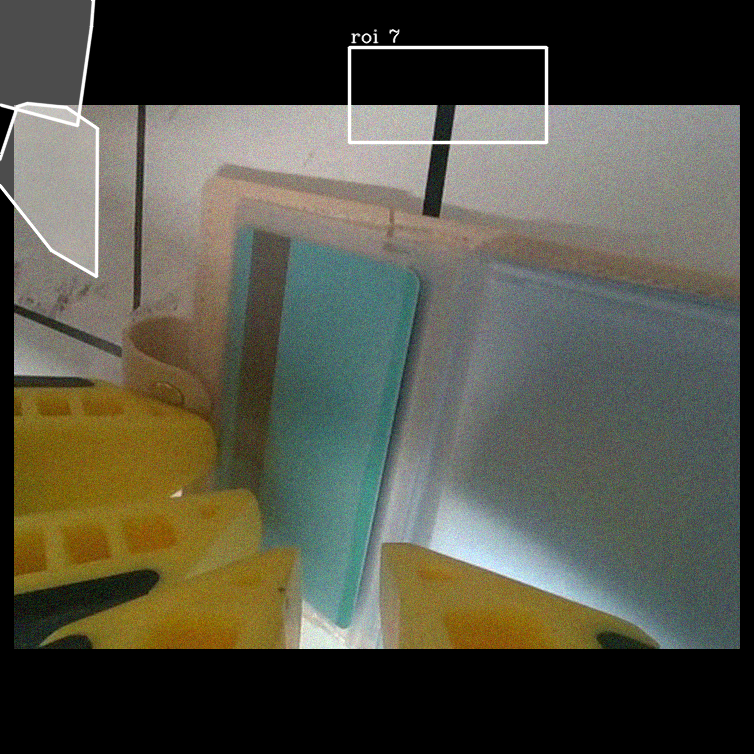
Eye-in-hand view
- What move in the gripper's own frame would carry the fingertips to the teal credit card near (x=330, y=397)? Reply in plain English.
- Shift 2 mm left, 6 mm up and 46 mm forward.
